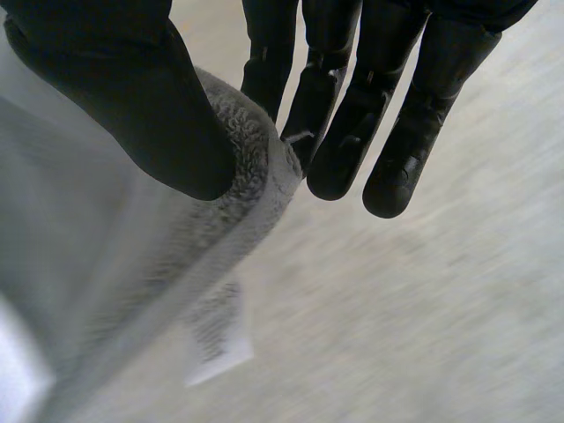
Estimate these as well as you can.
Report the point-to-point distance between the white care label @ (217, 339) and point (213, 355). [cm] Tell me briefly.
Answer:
2.3 centimeters
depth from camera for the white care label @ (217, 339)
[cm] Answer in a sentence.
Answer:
I'd say 52.5 centimeters.
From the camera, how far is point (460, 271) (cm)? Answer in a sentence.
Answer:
I'd estimate 53.6 centimeters.
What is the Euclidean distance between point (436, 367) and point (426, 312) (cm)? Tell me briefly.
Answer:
roughly 7.6 centimeters
